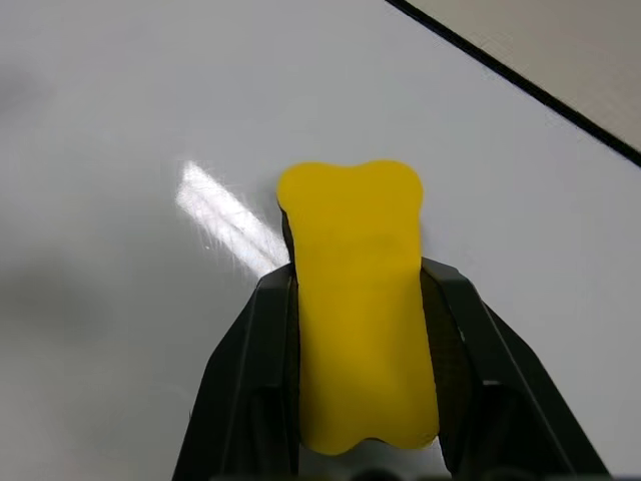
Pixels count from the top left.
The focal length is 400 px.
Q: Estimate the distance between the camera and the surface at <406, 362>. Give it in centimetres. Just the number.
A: 8.3
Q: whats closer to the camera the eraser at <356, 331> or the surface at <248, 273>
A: eraser at <356, 331>
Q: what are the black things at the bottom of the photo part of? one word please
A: gripper
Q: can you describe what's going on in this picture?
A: a black gripper has its two fingers on either side of a yellow object with wavy ends. below it is a smooth, light grey surface with a bright reflection on it. a black edge runs across the top right corner, with a beige area beyond it.
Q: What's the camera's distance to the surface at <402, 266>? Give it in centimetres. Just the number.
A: 9.0
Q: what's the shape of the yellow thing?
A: long with wavy ends, like a bone
